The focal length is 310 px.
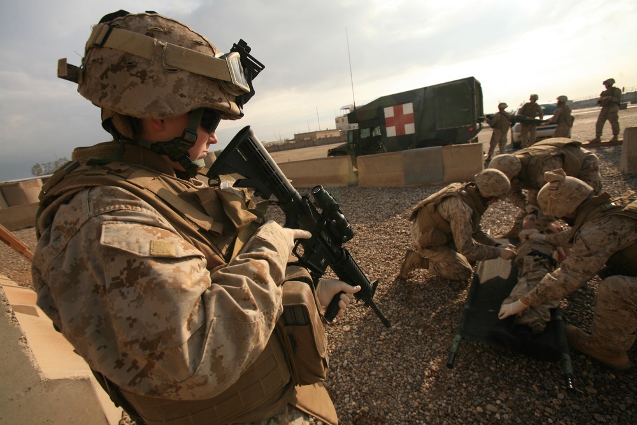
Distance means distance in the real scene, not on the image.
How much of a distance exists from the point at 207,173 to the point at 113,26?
27.4 inches

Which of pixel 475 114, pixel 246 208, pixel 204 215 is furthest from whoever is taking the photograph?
pixel 475 114

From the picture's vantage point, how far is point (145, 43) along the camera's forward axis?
1223 millimetres

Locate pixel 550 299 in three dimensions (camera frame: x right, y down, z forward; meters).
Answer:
(1.94, 0.73, 2.57)

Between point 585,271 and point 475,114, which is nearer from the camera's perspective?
point 585,271

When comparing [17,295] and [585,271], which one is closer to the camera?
[585,271]

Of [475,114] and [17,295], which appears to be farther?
[475,114]

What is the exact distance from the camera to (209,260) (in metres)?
1.17

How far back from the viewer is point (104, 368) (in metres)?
0.84

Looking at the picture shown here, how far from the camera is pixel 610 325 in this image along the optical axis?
90.8 inches

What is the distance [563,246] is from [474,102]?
8.73 m

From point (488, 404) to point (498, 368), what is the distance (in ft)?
1.29

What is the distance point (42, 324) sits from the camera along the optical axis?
2.74 meters

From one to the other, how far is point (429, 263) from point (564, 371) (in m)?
1.81

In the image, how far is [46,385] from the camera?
184 centimetres

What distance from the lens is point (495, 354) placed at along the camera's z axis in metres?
2.68

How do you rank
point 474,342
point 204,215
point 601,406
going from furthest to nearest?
point 474,342, point 601,406, point 204,215

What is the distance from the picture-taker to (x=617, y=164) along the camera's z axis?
711 centimetres

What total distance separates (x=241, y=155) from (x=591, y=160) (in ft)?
17.3

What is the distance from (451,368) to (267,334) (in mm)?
2195

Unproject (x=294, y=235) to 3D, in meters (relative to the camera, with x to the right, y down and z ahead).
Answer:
(-0.11, 0.11, 1.44)

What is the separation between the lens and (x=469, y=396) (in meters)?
2.34

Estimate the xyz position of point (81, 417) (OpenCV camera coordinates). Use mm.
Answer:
(-1560, 1352, 2027)
